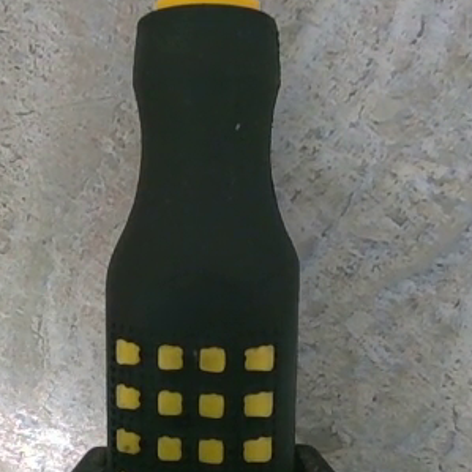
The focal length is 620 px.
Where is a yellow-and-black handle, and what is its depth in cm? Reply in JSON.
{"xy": [202, 286], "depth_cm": 7.3}
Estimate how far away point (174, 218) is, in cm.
7.4
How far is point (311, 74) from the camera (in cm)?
8.9
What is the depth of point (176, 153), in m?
0.075
